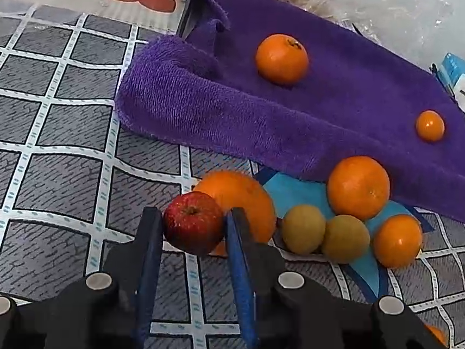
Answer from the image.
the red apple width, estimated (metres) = 0.023
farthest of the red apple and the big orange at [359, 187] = big orange
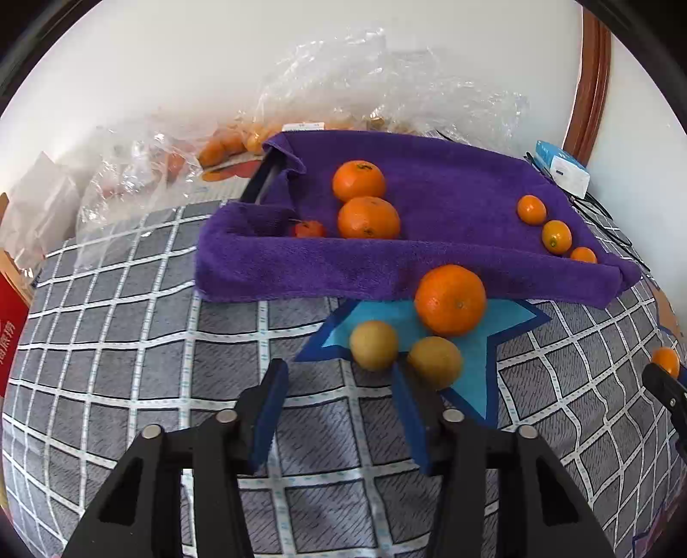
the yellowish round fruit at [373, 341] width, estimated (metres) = 0.023
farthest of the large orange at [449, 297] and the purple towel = purple towel
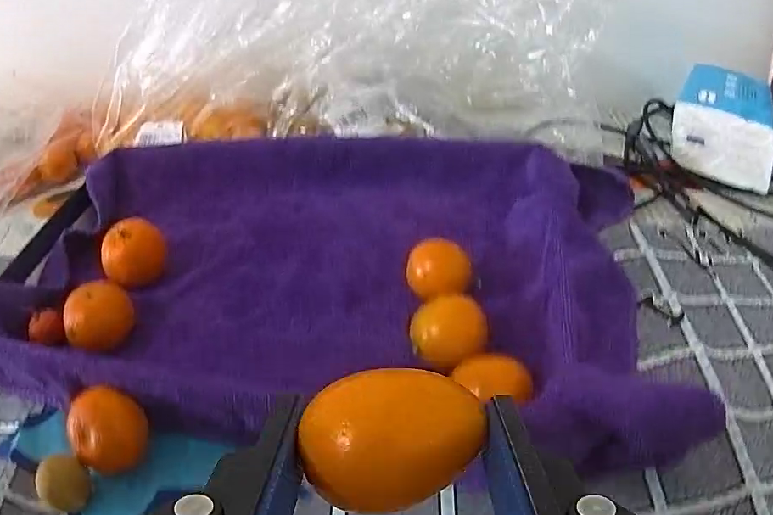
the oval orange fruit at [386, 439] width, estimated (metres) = 0.039
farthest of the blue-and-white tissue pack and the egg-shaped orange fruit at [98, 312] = blue-and-white tissue pack
